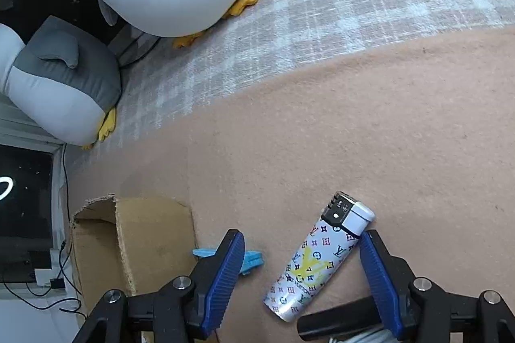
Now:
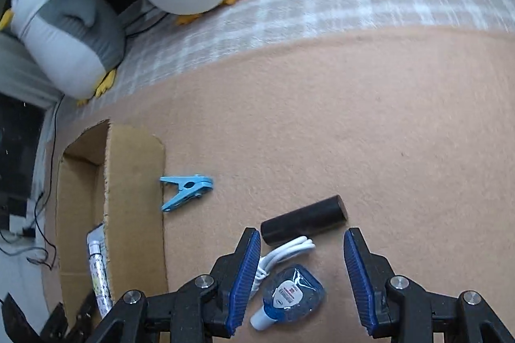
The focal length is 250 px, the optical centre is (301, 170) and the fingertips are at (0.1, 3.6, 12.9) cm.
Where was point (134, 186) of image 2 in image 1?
[164, 270]
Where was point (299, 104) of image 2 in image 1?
[363, 150]
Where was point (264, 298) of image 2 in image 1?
out of view
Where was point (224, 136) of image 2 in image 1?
[265, 197]
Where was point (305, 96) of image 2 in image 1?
[370, 138]
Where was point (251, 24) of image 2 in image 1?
[270, 38]
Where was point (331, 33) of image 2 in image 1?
[383, 43]
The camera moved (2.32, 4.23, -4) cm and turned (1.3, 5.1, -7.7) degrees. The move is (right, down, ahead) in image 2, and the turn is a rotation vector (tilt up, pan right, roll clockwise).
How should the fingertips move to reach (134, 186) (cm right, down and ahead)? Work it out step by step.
Match in image 1: (164, 270)
Lens distortion: too large to triangulate
Depth by eye ≈ 16.2 cm
Right of the camera ≈ -13.0 cm
Down from the camera ≈ 1.3 cm
Offset = (right, down, depth) - fingertips = (-13.0, 1.3, 16.2) - (0.1, 3.6, 12.9) = (-13.1, -2.3, 3.3) cm
Would closing now pinch that exact spot? no
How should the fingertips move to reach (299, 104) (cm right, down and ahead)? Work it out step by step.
Match in image 1: (363, 150)
Lens distortion: small
Without the rotation = (363, 150) rotated by (-1.3, -5.1, 7.7) degrees = (342, 163)
Disparity in y = 163 - 104 = 59 px
Pixels from centre = 163 - 170 = -7 px
Depth = (focal length · move down - pixels from centre · move ahead) / disparity = (250 · 4.23 - (-7) · (-4)) / 59 = (1057.5 - 28) / 59 = 1029.5 / 59 = 17.4 cm
Right of the camera = (x - centre x) · depth / focal length = (299 - 301) · 17.4 / 250 = -0.1 cm
Down from the camera = (y - centre y) · depth / focal length = (104 - 170) · 17.4 / 250 = -4.6 cm
Offset = (right, down, depth) - fingertips = (-0.1, -4.6, 17.4) - (0.1, 3.6, 12.9) = (-0.2, -8.2, 4.5) cm
Would closing now pinch that exact spot? no
